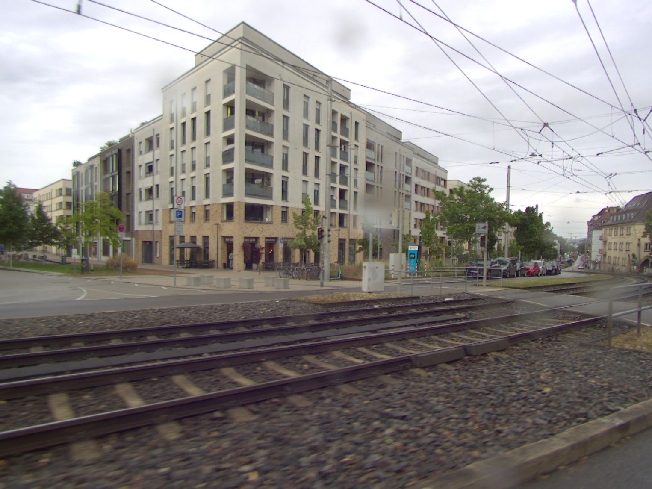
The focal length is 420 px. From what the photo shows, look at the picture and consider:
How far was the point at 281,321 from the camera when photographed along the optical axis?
979 centimetres

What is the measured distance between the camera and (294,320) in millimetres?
9966

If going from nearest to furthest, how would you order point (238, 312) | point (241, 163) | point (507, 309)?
point (238, 312)
point (507, 309)
point (241, 163)

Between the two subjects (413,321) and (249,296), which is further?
(249,296)

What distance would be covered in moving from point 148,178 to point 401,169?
128 ft

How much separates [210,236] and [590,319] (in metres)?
34.2

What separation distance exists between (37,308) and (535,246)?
7103 centimetres

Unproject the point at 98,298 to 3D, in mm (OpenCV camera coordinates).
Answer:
(-7095, 1626, 12626)

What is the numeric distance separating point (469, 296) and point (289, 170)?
97.5ft

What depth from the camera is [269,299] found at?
12217mm

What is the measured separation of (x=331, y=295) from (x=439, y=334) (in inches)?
203

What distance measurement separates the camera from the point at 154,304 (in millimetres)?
10626

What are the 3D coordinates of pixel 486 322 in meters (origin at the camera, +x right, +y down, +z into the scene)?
(3.61, 1.70, 9.77)

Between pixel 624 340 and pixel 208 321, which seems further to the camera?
pixel 208 321

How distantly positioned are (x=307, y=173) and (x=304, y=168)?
2.09 ft

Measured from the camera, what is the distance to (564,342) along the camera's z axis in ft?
23.6

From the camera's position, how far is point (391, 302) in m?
12.7

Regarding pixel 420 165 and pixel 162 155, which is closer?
pixel 162 155

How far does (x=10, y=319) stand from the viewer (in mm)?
8189

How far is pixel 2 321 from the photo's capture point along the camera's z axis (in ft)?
25.7

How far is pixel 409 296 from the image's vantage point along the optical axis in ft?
47.8

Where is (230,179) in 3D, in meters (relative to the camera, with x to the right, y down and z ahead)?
(-8.40, -5.48, 36.50)

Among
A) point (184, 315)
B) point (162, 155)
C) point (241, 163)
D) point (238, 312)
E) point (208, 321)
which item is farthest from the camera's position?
point (162, 155)
